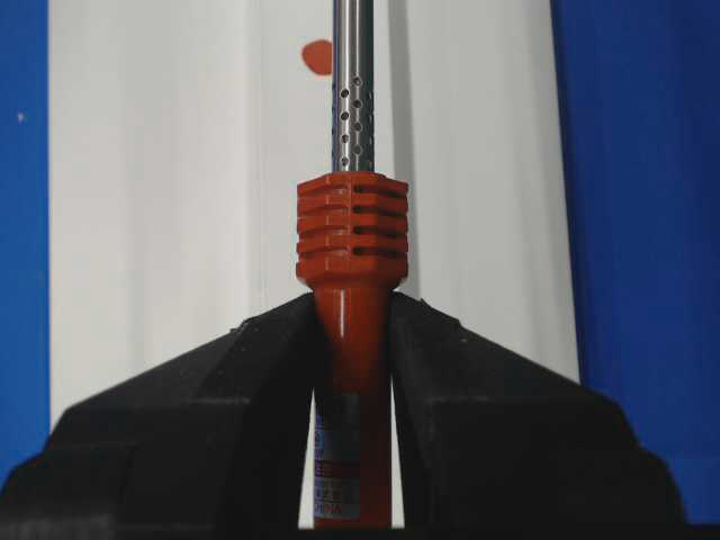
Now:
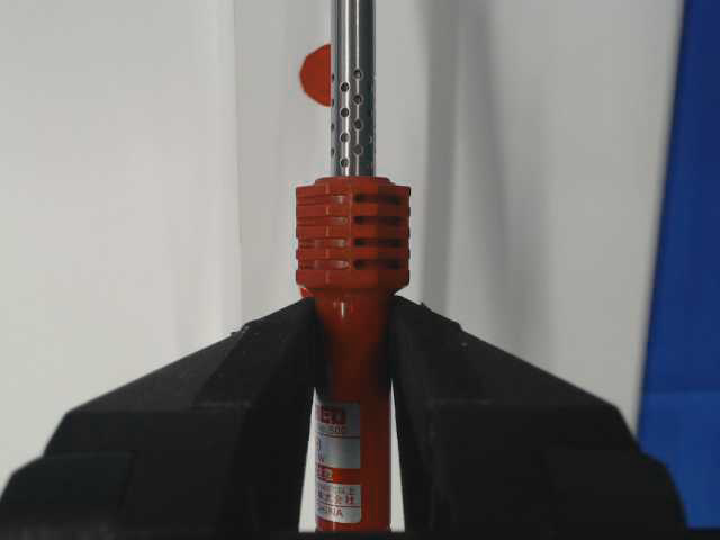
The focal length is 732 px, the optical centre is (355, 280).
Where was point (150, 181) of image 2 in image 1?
[226, 310]
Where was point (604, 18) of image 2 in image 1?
[541, 201]
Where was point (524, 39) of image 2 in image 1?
[488, 215]
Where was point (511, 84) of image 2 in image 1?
[482, 245]
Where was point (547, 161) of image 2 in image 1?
[513, 298]
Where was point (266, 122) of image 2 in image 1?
hidden
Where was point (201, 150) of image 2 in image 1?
[265, 286]
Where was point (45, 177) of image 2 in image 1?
[153, 306]
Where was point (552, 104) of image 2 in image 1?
[513, 258]
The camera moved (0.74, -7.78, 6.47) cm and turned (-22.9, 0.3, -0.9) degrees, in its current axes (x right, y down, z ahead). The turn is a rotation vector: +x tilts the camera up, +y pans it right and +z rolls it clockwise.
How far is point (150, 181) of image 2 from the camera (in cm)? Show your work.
In image 1: (226, 310)
Lens distortion: small
With the camera's turn undone = (226, 310) rotated by (22.9, -0.3, 0.9) degrees = (215, 3)
Disparity in y = 3 − 181 = -178 px
Pixels from centre = 3 − 280 = -277 px
Depth = (focal length × move down − pixels from centre × move ahead) ÷ disparity = (732 × (-7.78) − (-277) × 6.47) ÷ (-178) = (-5694.96 − (-1792.19)) ÷ (-178) = -3902.77 ÷ (-178) = 21.9 cm
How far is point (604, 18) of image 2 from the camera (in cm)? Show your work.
In image 1: (541, 201)
Lens distortion: small
With the camera's turn undone = (541, 201) rotated by (22.9, -0.3, 0.9) degrees = (566, -123)
Disparity in y = -123 − 18 = -141 px
Pixels from centre = -123 − 280 = -403 px
Depth = (focal length × move down − pixels from centre × move ahead) ÷ disparity = (732 × (-7.78) − (-403) × 6.47) ÷ (-141) = (-5694.96 − (-2607.41)) ÷ (-141) = -3087.55 ÷ (-141) = 21.9 cm
